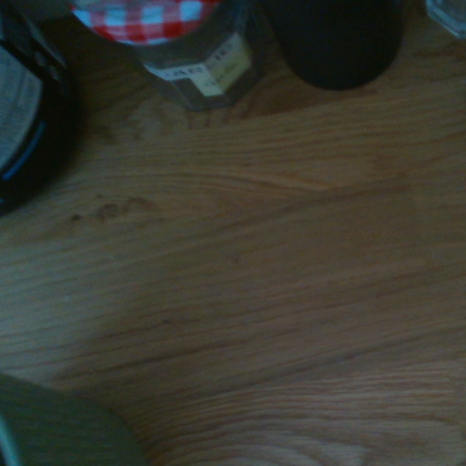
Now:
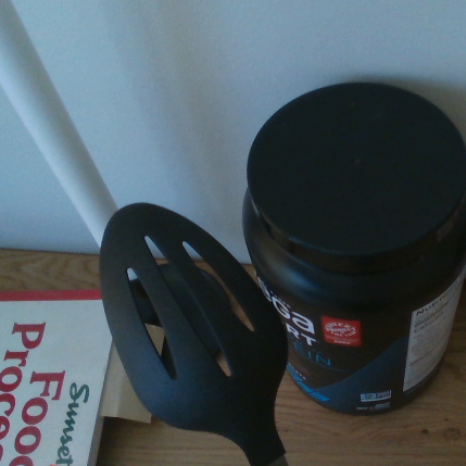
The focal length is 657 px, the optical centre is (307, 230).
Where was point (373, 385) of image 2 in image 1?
out of view
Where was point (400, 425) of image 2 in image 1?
[46, 218]
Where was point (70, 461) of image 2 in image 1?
out of view
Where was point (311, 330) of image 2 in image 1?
out of view
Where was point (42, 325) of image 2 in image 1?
out of view
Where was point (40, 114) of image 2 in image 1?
out of view
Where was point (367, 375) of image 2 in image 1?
out of view
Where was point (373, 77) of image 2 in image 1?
out of view
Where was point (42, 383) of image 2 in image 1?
out of view
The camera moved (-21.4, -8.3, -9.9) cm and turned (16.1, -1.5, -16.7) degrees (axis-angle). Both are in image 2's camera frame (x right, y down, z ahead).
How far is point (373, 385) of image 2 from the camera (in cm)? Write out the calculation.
In image 1: out of view, so can't triangulate
Depth ≈ 43.3 cm
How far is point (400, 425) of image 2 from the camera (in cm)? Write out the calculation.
In image 1: (46, 218)
Lens distortion: small
Corrected for the turn = (46, 218) rotated by (-16.1, 1.5, 16.7) degrees = (49, 329)
Shift in x = 49 - 400 = -351 px
Pixels from centre = 49 - 307 = -258 px
Depth = (focal length × move right - pixels from centre × move ahead) / shift = (657 × (-21.4) - (-258) × (-9.9)) / (-351) = (-14059.8 - 2554.2) / (-351) = -16614 / (-351) = 47.3 cm
